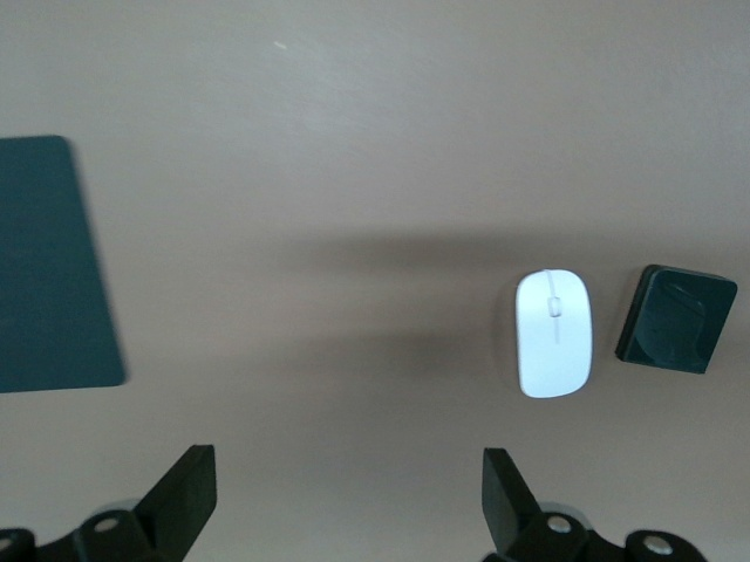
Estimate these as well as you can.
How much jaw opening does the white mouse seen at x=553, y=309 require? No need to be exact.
0.06 m
